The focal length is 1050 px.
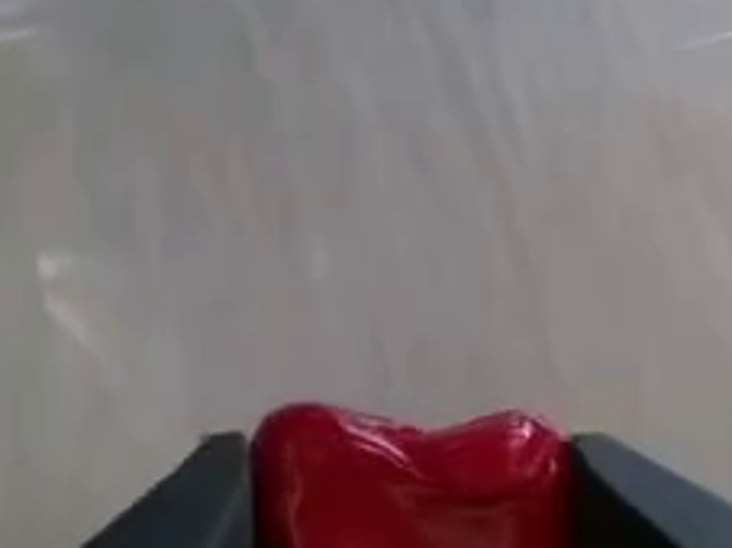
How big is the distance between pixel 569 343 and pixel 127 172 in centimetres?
6.4

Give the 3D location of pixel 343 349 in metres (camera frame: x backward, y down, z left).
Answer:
(-0.133, 0.010, 0.003)

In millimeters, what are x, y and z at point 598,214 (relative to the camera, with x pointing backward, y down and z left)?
(-147, -8, -32)

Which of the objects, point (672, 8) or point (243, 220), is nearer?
point (243, 220)

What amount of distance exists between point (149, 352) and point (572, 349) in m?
0.054

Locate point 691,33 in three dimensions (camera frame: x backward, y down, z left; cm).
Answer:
(-16.6, -3.8, -5.1)

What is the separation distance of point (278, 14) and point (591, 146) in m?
0.052

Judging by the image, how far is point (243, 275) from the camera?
138 mm

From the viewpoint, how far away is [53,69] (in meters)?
0.155

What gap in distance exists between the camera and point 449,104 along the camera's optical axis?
15.6 centimetres

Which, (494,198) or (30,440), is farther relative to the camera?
(494,198)

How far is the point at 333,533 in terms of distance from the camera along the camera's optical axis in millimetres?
97

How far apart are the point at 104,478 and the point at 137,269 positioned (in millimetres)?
29

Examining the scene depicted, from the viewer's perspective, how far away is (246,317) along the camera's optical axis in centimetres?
13.5

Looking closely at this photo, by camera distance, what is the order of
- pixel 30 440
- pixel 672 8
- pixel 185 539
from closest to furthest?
1. pixel 185 539
2. pixel 30 440
3. pixel 672 8

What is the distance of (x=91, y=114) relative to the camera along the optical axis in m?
0.151

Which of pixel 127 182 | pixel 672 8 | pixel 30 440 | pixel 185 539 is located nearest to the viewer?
pixel 185 539

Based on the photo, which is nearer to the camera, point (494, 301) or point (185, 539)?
point (185, 539)

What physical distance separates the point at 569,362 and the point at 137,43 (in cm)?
8.0

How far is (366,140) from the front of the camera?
0.497 feet

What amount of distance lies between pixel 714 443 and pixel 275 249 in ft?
0.200

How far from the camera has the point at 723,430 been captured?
0.131 meters

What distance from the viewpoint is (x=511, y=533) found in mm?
98
